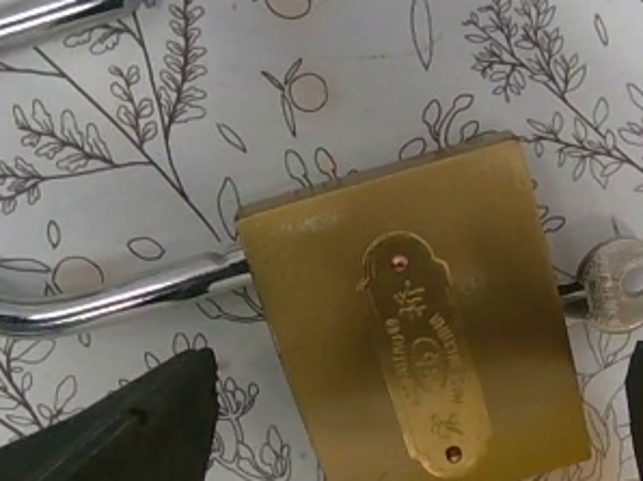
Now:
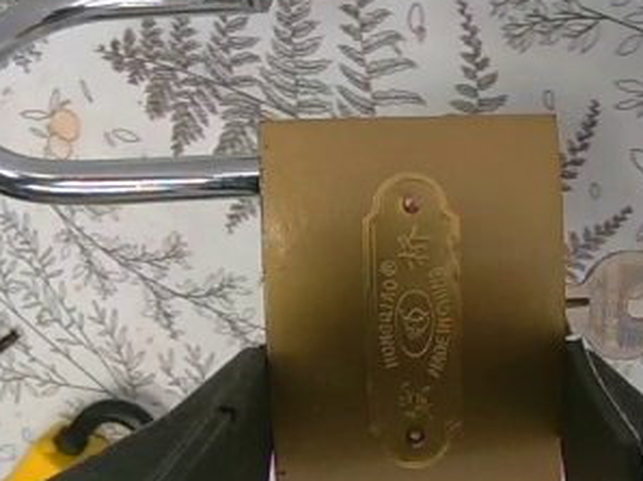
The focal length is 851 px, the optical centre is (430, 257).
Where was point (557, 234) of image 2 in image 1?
moved
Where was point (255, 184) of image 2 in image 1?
moved
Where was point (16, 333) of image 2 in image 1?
out of view
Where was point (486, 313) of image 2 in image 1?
moved
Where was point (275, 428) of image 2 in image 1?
on the gripper
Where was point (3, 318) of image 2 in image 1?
out of view
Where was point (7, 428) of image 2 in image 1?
out of view
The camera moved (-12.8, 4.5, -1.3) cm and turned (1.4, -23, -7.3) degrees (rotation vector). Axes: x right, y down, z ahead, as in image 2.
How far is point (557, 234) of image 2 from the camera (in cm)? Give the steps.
Match in image 1: it moved, so can't triangulate
Depth ~ 14.4 cm
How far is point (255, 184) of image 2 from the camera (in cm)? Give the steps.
Match in image 1: it moved, so can't triangulate
Depth ~ 14.4 cm
